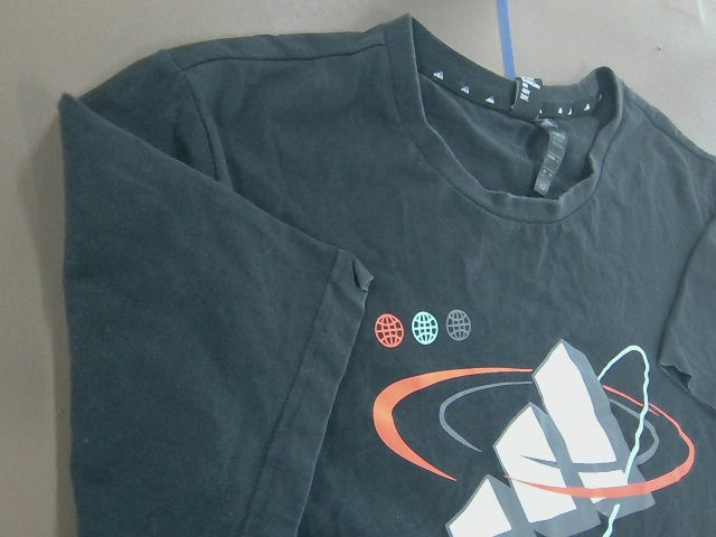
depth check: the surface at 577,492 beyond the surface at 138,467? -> yep
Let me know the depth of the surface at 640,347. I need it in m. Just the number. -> 0.368
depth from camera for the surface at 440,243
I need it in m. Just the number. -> 0.301
